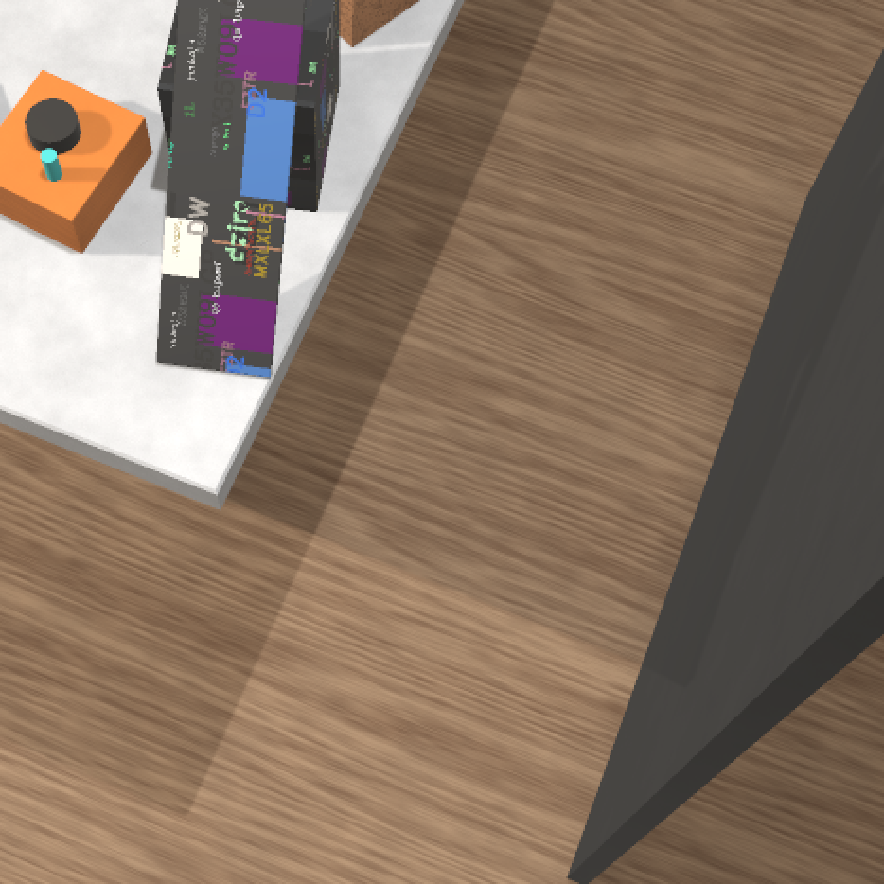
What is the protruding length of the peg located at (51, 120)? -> 1.4 centimetres
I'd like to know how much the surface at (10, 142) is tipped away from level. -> 0 deg
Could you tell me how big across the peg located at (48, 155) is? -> 1.0 centimetres
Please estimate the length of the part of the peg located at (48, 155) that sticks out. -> 2.1 centimetres
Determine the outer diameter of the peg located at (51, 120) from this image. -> 3.3 centimetres
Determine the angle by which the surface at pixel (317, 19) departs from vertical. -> 90 deg
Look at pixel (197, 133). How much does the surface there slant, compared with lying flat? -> 44 deg
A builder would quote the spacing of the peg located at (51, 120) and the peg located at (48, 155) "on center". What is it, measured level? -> 3.1 centimetres
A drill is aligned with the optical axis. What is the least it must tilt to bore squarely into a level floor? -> 23 deg
